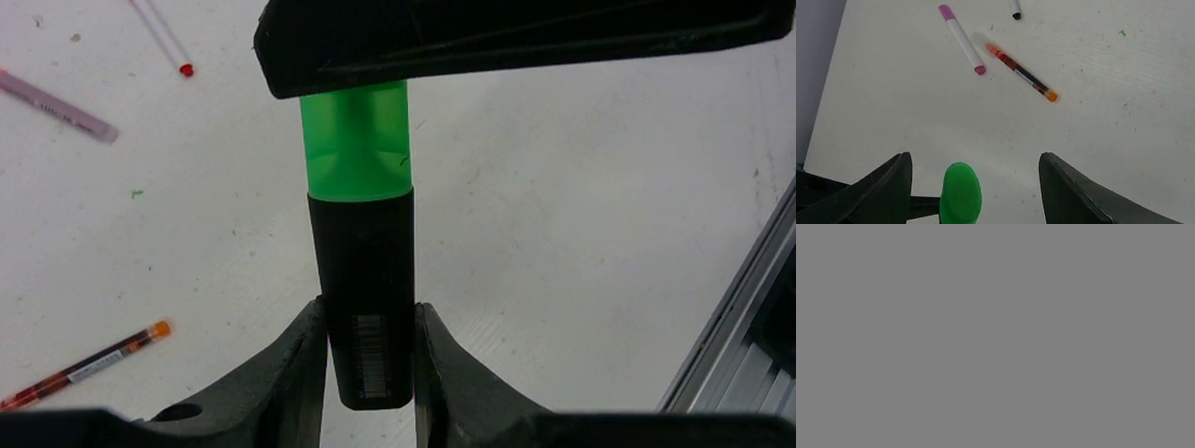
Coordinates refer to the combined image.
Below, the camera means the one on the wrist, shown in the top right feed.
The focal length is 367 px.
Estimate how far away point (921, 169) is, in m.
0.50
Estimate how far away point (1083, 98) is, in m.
0.37
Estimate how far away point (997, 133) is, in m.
0.43
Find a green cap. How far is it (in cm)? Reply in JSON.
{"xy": [959, 198], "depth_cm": 15.0}
